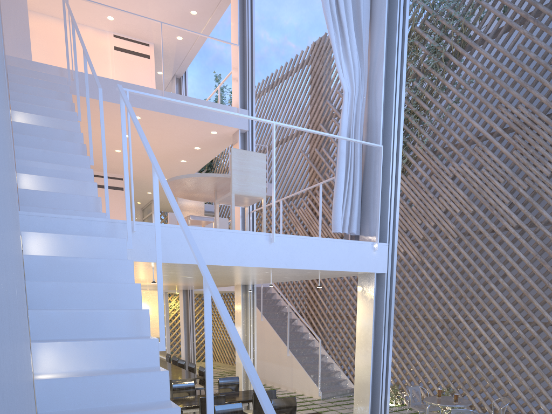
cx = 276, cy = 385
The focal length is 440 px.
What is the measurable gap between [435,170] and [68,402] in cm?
409

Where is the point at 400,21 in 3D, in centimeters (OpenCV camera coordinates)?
(65, -191, 233)

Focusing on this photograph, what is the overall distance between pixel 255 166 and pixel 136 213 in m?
5.57

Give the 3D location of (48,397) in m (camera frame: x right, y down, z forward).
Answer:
(-0.62, 0.03, 1.21)

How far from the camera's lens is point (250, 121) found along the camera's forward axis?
3914 millimetres

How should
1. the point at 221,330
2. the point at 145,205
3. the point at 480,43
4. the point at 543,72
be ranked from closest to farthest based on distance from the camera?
the point at 543,72 < the point at 480,43 < the point at 145,205 < the point at 221,330

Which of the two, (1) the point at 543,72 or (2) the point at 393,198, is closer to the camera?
(2) the point at 393,198

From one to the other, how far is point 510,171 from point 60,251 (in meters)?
3.52

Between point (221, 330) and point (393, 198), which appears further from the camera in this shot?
point (221, 330)

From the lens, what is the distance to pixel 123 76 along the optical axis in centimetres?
456

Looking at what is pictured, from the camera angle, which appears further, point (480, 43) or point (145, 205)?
point (145, 205)

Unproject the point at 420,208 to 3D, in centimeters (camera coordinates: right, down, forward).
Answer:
(140, -171, 428)

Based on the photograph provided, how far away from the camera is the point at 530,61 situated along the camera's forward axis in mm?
3422

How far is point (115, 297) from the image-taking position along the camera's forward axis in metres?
1.56

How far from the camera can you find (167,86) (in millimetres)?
5563

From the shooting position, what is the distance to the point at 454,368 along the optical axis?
4228 mm

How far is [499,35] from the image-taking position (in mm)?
3589

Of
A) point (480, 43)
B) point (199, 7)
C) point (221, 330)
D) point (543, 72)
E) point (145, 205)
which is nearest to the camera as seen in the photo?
point (543, 72)

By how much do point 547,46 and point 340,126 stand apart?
85.6 inches

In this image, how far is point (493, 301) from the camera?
12.4ft

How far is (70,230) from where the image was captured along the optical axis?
1.76 meters

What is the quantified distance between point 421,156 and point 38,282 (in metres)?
3.97

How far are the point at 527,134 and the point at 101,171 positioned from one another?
4358 mm
